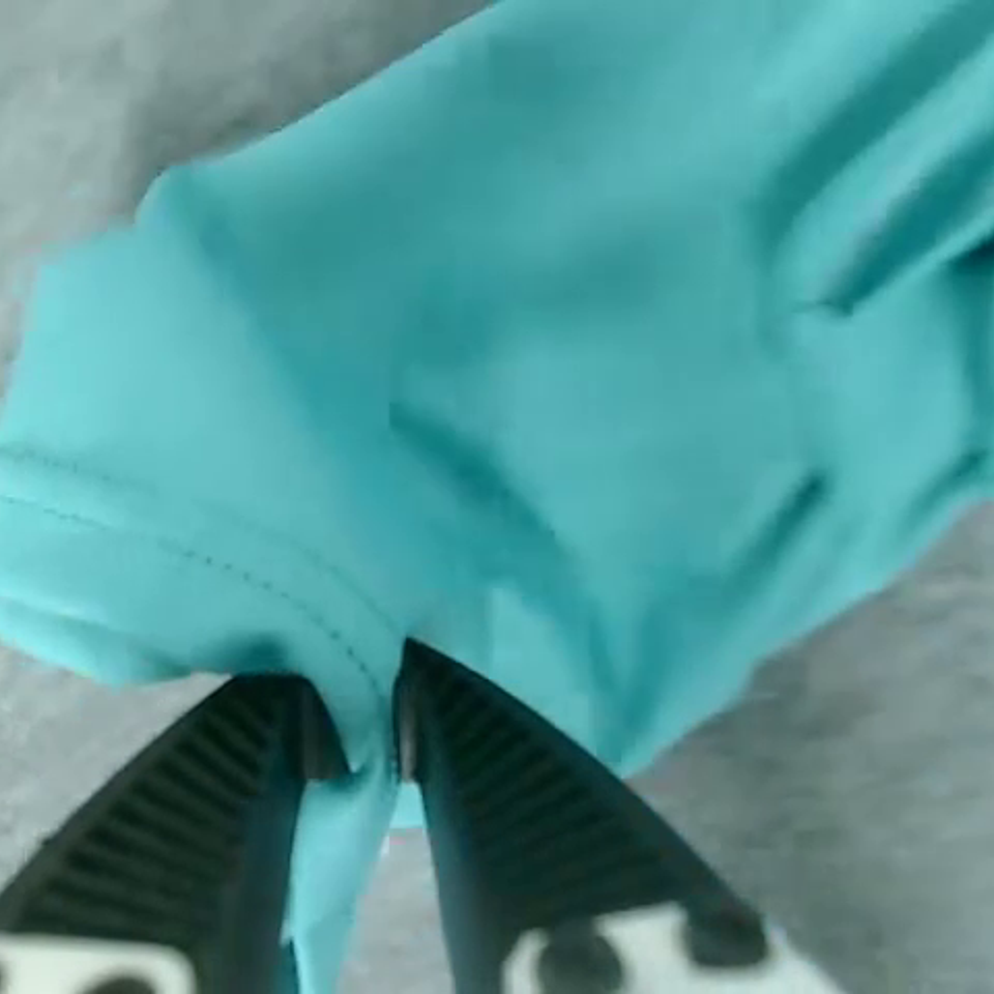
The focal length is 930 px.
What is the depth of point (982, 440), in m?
0.174
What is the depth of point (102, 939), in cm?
7.8
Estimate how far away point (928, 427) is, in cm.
17.4
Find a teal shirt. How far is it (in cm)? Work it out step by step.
Location: (591, 353)
Opposite edges: (371, 82), (777, 647)
Apparent size = √((777 - 371)² + (647 - 82)²) = 696 px
Actual size ≈ 13.4 cm
Depth = focal length × actual size / apparent size = 930 × 13.4 / 696 = 17.9 cm
